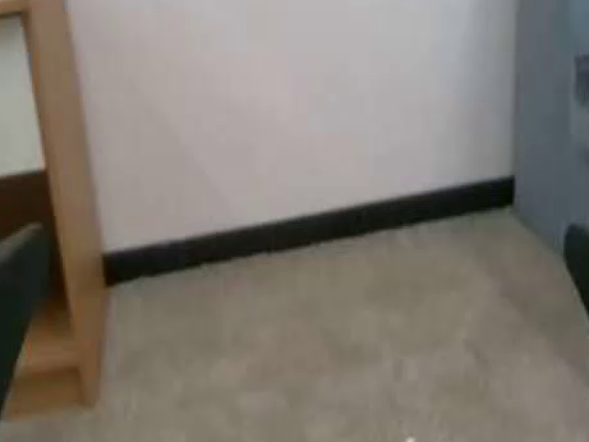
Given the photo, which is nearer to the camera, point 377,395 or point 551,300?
point 377,395

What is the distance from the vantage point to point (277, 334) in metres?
0.987

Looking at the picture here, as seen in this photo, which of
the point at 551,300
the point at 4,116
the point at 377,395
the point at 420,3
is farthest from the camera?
the point at 420,3

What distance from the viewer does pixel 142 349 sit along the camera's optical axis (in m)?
0.978

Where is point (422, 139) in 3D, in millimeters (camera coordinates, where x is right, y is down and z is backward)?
(244, -118, -1230)

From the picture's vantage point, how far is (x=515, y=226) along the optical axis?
4.027 ft

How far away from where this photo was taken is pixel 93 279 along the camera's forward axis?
992 millimetres

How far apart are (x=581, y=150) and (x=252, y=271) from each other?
565 mm

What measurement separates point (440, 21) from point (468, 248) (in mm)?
319

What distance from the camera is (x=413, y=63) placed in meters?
1.186

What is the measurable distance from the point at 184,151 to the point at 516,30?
2.096 ft

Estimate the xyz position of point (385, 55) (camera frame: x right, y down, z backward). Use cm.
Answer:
(16.5, -22.9, -117.1)

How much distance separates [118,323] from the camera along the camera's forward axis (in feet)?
3.435

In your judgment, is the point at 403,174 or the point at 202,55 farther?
the point at 403,174

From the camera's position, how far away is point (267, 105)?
1.146 meters

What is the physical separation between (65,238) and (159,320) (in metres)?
0.273

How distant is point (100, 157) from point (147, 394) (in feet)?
1.224

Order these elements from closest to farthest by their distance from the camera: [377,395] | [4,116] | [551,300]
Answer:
1. [4,116]
2. [377,395]
3. [551,300]

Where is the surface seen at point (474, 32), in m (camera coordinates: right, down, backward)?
(0.334, -0.265, -1.198)

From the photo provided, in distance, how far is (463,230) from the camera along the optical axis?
4.040ft

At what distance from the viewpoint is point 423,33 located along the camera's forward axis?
1175 millimetres

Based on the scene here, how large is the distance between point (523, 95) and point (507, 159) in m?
0.122

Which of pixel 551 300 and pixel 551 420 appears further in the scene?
pixel 551 300
